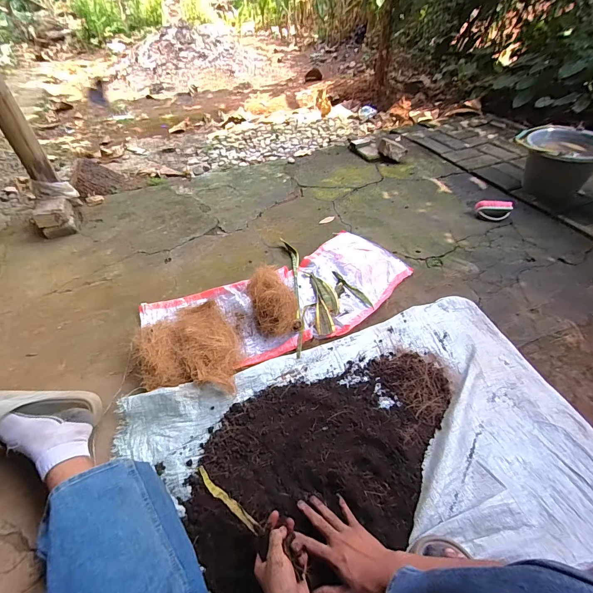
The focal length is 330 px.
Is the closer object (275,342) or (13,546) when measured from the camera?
(13,546)

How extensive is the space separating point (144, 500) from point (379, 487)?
0.417 m

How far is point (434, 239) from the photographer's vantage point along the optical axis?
1.221m

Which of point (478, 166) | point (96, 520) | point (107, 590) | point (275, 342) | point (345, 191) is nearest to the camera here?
point (107, 590)

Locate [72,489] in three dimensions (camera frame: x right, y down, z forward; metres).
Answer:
(-0.367, 0.318, 0.539)

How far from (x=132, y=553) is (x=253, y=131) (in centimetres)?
222.1

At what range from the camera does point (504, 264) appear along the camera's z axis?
3.622ft

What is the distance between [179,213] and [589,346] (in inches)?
56.82

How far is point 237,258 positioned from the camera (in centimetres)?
113.4

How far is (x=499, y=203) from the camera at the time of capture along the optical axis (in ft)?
4.291

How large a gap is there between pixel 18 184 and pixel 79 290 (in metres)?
1.044

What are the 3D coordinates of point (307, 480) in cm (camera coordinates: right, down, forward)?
(2.1, 34.4, 61.5)

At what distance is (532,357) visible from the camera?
83.2 cm

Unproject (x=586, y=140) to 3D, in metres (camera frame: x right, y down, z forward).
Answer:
(1.431, -0.770, 1.617)

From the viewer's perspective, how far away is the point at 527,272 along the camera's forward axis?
1068mm

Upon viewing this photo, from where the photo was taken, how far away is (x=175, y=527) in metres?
0.547

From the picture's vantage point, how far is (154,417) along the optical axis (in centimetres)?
71.1

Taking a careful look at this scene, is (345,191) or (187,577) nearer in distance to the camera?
(187,577)

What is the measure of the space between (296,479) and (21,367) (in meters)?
0.738

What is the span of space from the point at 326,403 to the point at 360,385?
0.326 ft

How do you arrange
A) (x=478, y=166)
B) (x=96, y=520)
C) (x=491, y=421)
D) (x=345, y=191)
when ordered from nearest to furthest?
(x=96, y=520) < (x=491, y=421) < (x=345, y=191) < (x=478, y=166)

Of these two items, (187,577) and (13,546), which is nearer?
(187,577)

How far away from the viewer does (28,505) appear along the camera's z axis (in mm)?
605
